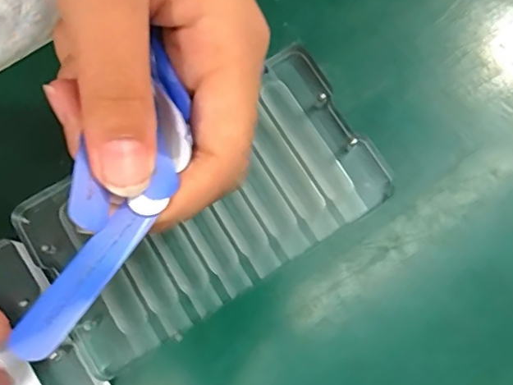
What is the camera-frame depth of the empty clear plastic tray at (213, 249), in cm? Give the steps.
Opposite edges: (70, 336), (372, 146)
Physical span across the line of sight ≈ 13.0 cm
Apparent span = √((372 − 70)² + (336 − 146)²) = 357 px
Focal length ≈ 520 px
Depth = focal length × physical span ÷ apparent span = 520 × 13.0 ÷ 357 = 18.9 cm
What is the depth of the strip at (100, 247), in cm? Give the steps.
Opposite edges: (84, 145), (9, 350)
Physical span across the line of sight ≈ 5.3 cm
Apparent span = √((84 − 9)² + (350 − 145)²) = 218 px
Depth = focal length × physical span ÷ apparent span = 520 × 5.3 ÷ 218 = 12.6 cm
